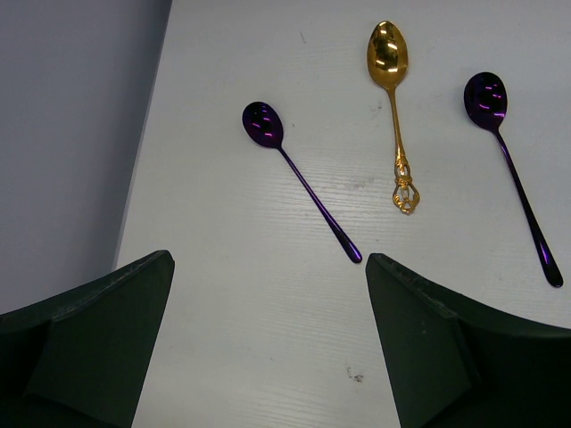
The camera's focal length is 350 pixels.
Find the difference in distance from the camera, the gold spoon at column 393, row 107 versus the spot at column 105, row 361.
27.1 centimeters
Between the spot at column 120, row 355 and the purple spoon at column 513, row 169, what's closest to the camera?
The spot at column 120, row 355
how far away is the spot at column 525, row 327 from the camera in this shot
6.9 centimeters
